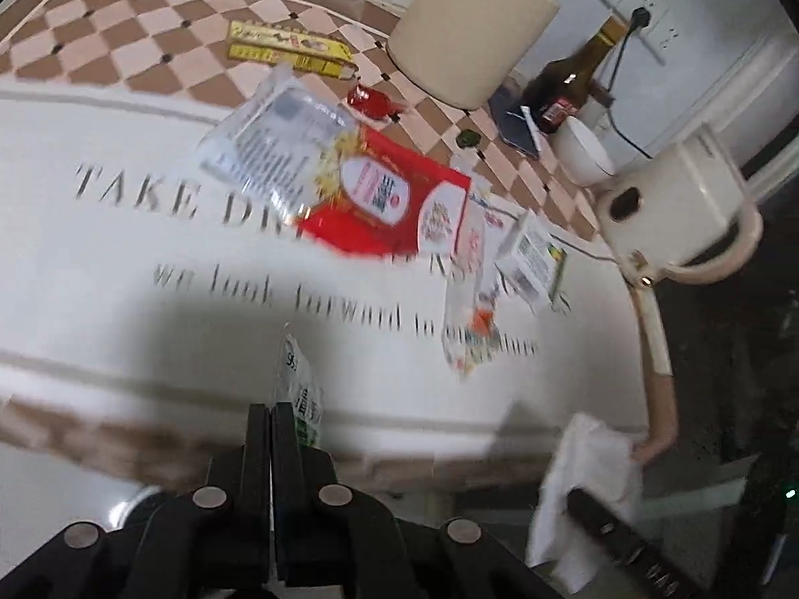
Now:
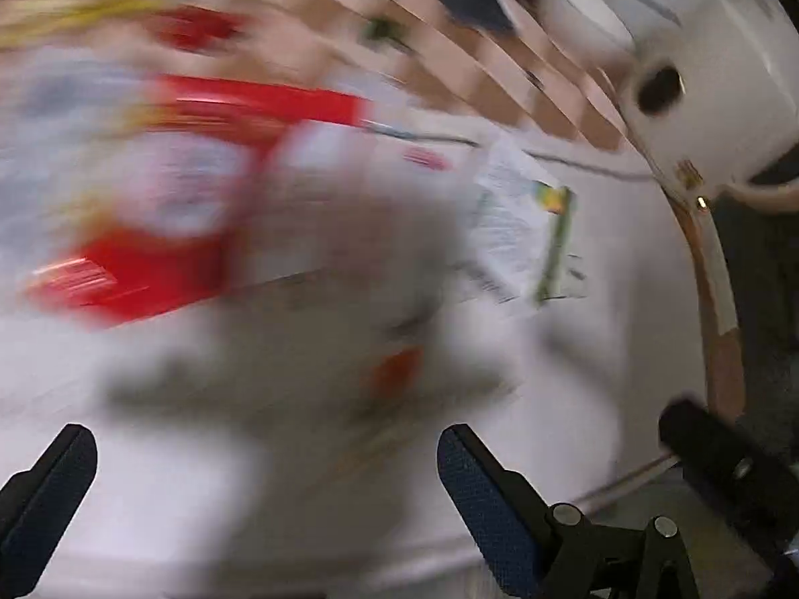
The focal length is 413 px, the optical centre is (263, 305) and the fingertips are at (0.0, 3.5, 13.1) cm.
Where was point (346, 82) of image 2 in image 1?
[457, 165]
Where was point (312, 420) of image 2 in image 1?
[444, 333]
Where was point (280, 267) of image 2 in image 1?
[429, 252]
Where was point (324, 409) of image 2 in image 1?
[450, 329]
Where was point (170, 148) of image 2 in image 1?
[373, 170]
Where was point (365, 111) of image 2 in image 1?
[464, 184]
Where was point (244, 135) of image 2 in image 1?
[409, 178]
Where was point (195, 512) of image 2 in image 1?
[386, 371]
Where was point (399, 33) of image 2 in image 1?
[476, 143]
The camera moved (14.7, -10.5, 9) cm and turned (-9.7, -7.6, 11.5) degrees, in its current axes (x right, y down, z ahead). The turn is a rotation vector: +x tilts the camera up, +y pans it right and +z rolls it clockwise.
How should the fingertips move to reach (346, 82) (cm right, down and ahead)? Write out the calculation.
Match in image 1: (457, 165)
Lens distortion: too large to triangulate
Depth ≈ 21.6 cm
Right of the camera ≈ 4.9 cm
Down from the camera ≈ -13.3 cm
From the fingertips = (right, down, depth) - fingertips = (4.9, -13.3, 21.6) - (0.0, 3.5, 13.1) = (4.9, -16.8, 8.5) cm
Between the fingers? no
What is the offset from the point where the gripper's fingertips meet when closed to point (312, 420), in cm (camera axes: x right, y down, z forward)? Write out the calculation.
Match in image 1: (444, 333)
Lens distortion: small
Without the rotation = (444, 333) rotated by (9.7, 7.6, -11.5) degrees = (511, 217)
Parallax in y = 217 - 420 = -203 px
Pixels from centre = 217 - 305 = -88 px
Depth = (focal length × move down - pixels from centre × move ahead) / parallax = (413 × (-10.5) - (-88) × 9) / (-203) = (-4336.5 - (-792)) / (-203) = -3544.5 / (-203) = 17.5 cm
Right of the camera = (x - centre x) × depth / focal length = (312 - 263) × 17.5 / 413 = 2.1 cm
Down from the camera = (y - centre y) × depth / focal length = (420 - 305) × 17.5 / 413 = 4.9 cm
From the fingertips = (right, down, depth) - fingertips = (2.1, 4.9, 17.5) - (0.0, 3.5, 13.1) = (2.1, 1.4, 4.4) cm
Between the fingers? no
